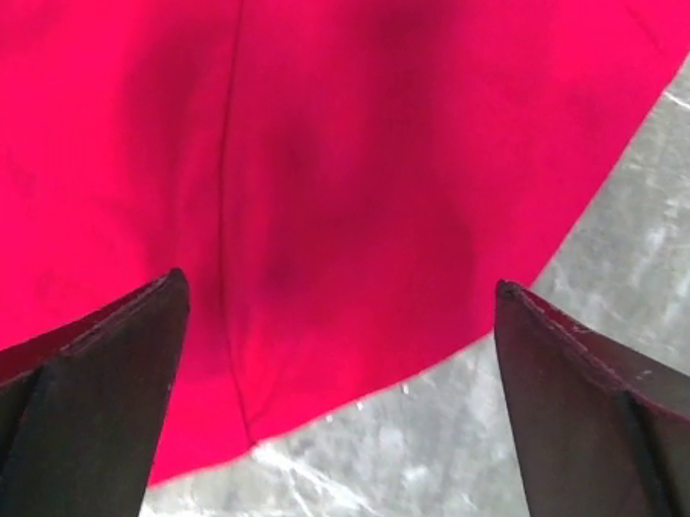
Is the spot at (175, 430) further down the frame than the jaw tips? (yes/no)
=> yes
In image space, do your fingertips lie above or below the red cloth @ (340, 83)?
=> below
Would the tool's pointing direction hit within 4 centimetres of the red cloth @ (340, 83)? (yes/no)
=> yes
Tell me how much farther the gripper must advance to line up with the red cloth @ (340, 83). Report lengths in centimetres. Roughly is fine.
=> approx. 5 centimetres
